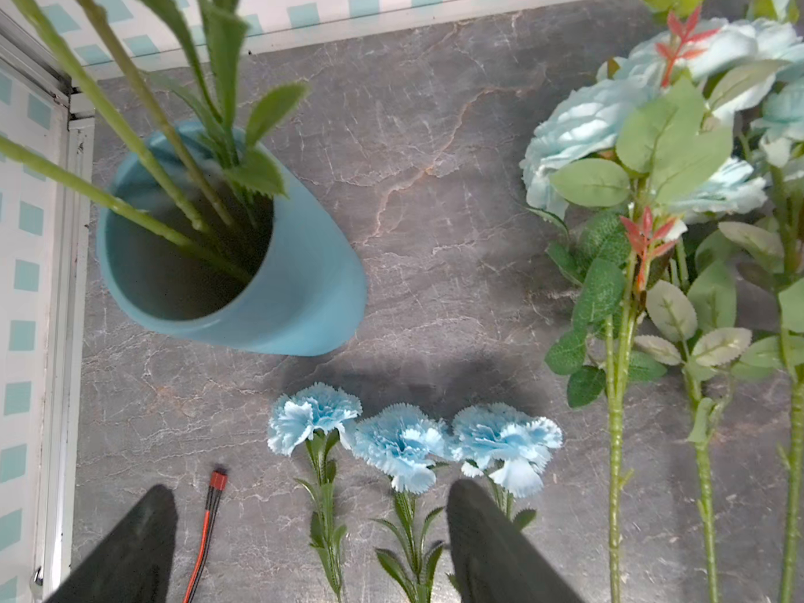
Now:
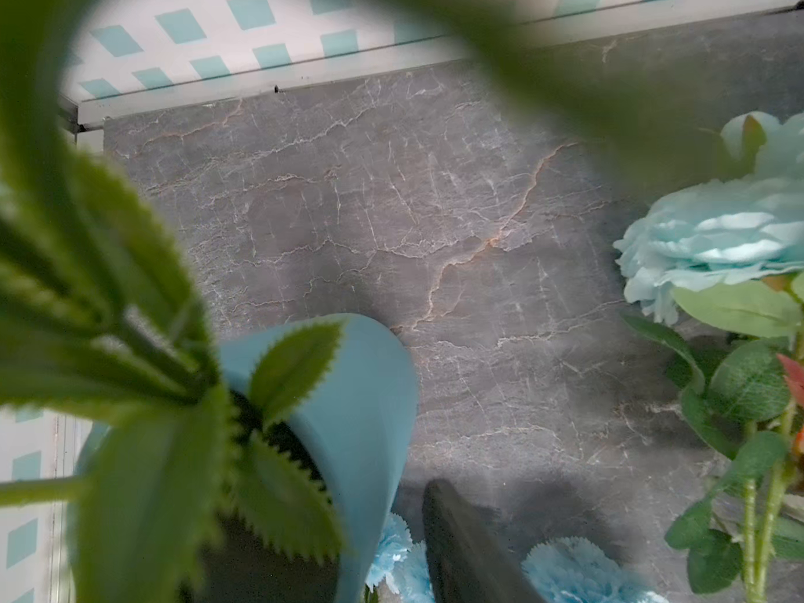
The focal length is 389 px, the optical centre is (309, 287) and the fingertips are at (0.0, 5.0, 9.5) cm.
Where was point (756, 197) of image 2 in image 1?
[593, 94]
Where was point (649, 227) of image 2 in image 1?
[536, 137]
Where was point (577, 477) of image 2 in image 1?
[496, 355]
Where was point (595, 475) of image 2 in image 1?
[510, 352]
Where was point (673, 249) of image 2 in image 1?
[545, 142]
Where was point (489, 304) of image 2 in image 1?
[425, 220]
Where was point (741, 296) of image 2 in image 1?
[591, 172]
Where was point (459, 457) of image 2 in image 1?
[402, 346]
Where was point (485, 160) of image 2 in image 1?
[421, 105]
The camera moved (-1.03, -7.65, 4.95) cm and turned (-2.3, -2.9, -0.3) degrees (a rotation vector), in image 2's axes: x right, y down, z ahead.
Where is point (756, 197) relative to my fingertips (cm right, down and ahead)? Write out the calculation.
Same point in image 1: (593, 94)
Lens distortion: small, but non-square pixels can throw off triangulation
Depth: about 16.1 cm
Right of the camera: about 18.6 cm
Down from the camera: about -3.5 cm
Offset = (right, down, depth) - fingertips = (18.6, -3.5, 16.1) - (0.0, 5.0, 9.5) = (18.6, -8.5, 6.6) cm
Between the fingers? no
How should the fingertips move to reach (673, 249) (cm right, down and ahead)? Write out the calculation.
Same point in image 1: (545, 142)
Lens distortion: small, but non-square pixels can throw off triangulation
Depth: about 18.3 cm
Right of the camera = (x - centre x) * depth / focal length = (673 - 309) * 18.3 / 389 = 17.1 cm
Down from the camera = (y - centre y) * depth / focal length = (249 - 287) * 18.3 / 389 = -1.8 cm
Offset = (right, down, depth) - fingertips = (17.1, -1.8, 18.3) - (0.0, 5.0, 9.5) = (17.1, -6.8, 8.8) cm
Between the fingers? no
